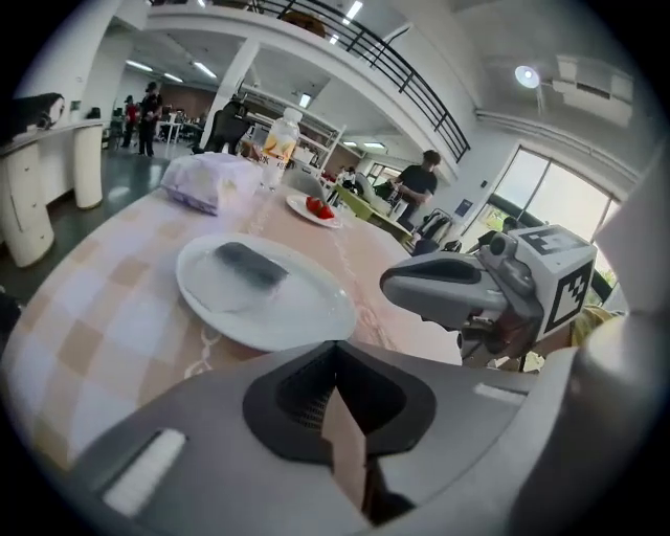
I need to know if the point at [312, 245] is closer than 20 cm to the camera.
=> No
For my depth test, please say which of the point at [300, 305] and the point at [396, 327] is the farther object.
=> The point at [396, 327]
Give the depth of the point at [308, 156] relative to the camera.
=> Approximately 250.3 cm
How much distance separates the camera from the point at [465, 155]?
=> Approximately 310.3 cm
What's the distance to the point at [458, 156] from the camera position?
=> Approximately 315.6 cm
